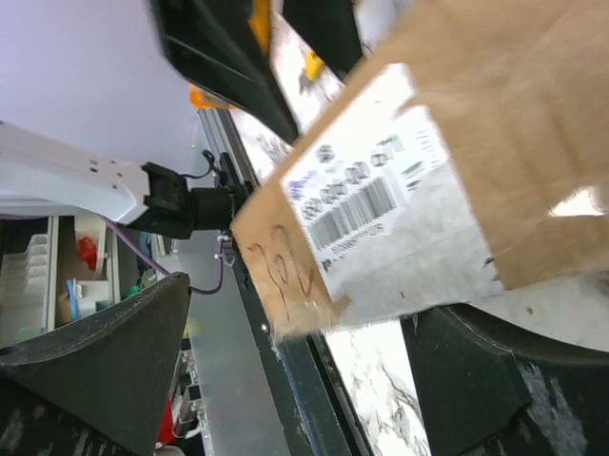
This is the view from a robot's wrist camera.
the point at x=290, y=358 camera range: 43cm
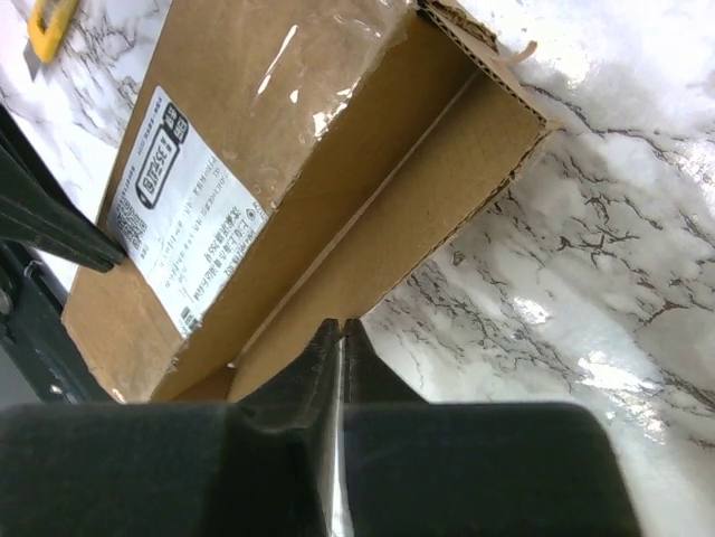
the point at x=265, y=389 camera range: 9cm
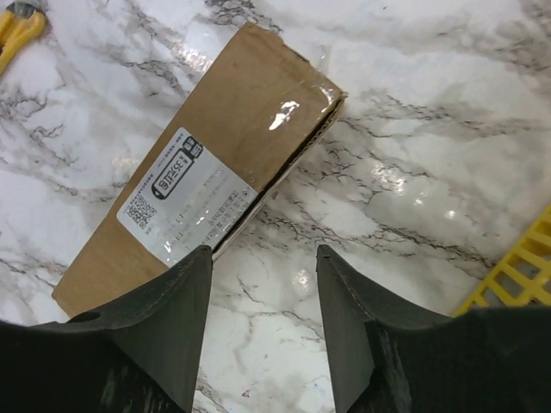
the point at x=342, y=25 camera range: 25cm
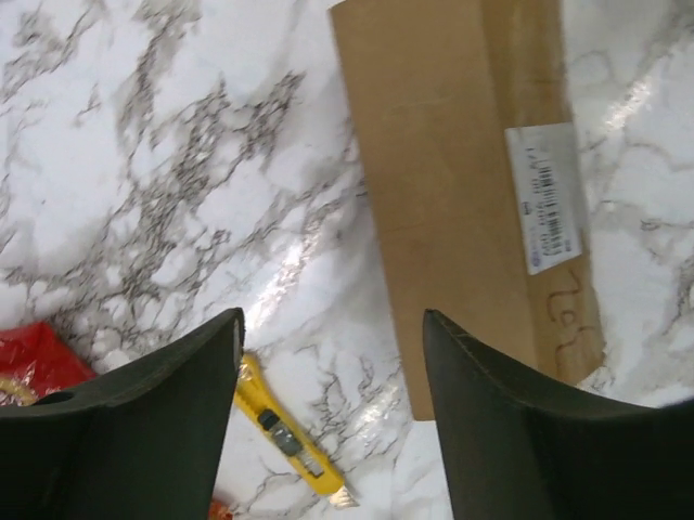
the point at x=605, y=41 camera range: 28cm
